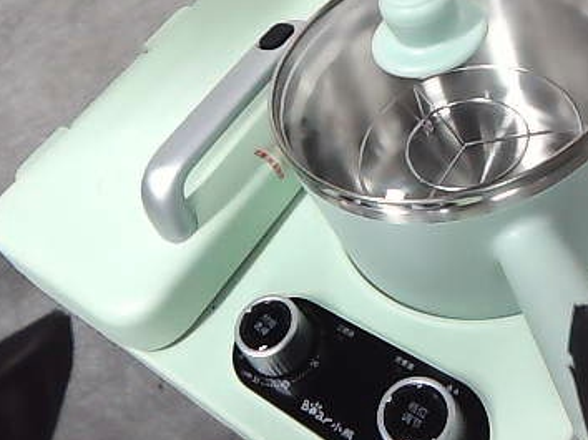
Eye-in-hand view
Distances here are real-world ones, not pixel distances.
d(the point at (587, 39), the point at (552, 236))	0.089 m.
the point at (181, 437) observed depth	0.428 m.
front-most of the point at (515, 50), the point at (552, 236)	The point at (552, 236).
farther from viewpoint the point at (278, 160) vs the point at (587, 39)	The point at (278, 160).
